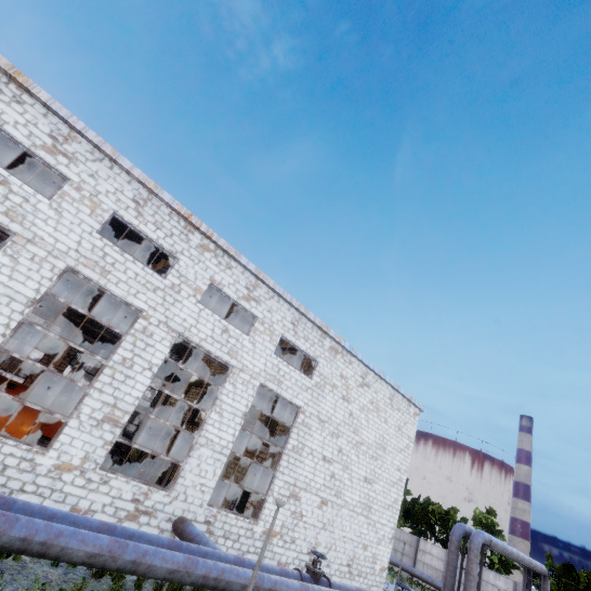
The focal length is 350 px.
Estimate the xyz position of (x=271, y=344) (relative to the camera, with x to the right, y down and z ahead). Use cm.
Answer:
(-117, 236, 1670)

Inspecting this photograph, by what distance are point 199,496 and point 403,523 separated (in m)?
37.0

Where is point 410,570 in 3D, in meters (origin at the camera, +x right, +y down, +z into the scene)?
(10.46, 24.99, 32.03)

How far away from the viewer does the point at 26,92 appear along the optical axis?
11.3 metres

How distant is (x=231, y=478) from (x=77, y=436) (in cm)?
1031

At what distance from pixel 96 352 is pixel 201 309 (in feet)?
125

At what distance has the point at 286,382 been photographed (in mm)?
17040

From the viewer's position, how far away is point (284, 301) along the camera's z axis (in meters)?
17.5

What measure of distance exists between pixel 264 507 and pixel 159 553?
312 inches

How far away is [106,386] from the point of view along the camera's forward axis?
1203 cm

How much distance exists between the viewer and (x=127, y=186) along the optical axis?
13109 millimetres

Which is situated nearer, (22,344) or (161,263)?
(161,263)

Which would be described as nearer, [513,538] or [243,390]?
[243,390]

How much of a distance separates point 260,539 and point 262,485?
250 cm

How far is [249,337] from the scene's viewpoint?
628 inches

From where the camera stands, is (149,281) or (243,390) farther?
(243,390)

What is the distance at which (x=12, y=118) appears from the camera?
11035mm

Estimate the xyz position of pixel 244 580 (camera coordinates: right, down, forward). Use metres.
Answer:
(-1.42, 7.86, 9.80)

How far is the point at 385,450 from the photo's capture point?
21.5m

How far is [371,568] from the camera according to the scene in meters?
19.5

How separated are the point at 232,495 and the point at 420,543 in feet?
89.4

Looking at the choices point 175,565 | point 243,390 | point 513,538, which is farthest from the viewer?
point 513,538

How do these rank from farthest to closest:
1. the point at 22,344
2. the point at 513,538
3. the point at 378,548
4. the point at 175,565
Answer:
the point at 513,538, the point at 22,344, the point at 378,548, the point at 175,565
